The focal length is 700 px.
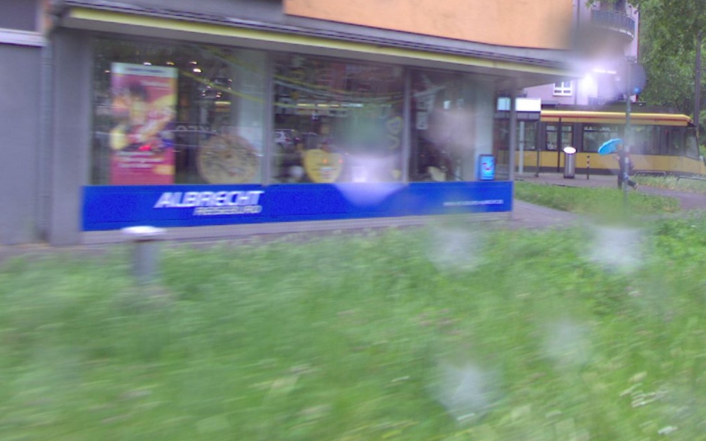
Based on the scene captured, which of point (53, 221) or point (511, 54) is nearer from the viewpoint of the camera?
point (53, 221)

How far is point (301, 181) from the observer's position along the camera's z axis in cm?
1235

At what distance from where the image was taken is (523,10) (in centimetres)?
1245

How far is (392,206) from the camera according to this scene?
37.5 feet

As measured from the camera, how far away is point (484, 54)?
1087 centimetres

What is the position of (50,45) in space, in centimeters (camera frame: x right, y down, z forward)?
(-361, -205, 883)

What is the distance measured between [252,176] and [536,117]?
771 inches

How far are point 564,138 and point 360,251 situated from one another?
24614 millimetres

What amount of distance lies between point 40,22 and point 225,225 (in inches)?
134

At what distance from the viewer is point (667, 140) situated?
94.6ft

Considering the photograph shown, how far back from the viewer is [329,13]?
1070 cm

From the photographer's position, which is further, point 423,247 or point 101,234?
point 101,234

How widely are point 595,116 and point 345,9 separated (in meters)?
21.4

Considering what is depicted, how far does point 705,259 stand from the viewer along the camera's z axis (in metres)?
6.77

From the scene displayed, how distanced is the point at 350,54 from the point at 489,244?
509 cm

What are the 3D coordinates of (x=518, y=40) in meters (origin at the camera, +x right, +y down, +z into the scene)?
(3.05, -3.18, 12.51)

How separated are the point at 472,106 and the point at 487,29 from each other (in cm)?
139

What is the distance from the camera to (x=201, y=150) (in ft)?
33.3

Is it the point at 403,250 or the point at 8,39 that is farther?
the point at 8,39

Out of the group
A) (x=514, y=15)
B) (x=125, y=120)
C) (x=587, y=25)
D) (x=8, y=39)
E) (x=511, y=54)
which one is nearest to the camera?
(x=8, y=39)

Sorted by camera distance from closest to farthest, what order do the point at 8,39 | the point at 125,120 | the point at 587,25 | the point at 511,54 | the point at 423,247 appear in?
the point at 423,247 < the point at 8,39 < the point at 125,120 < the point at 511,54 < the point at 587,25

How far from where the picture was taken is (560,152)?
29870mm

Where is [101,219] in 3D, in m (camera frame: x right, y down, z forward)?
(-3.10, -0.03, 9.29)
